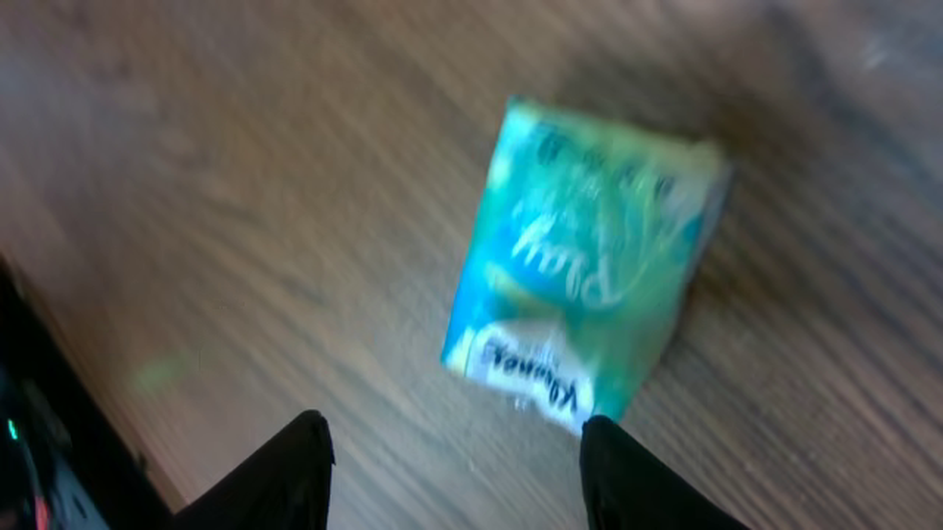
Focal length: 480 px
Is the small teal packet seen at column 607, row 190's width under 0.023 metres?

No.

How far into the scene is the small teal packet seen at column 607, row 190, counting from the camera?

I'd estimate 10.0 centimetres.

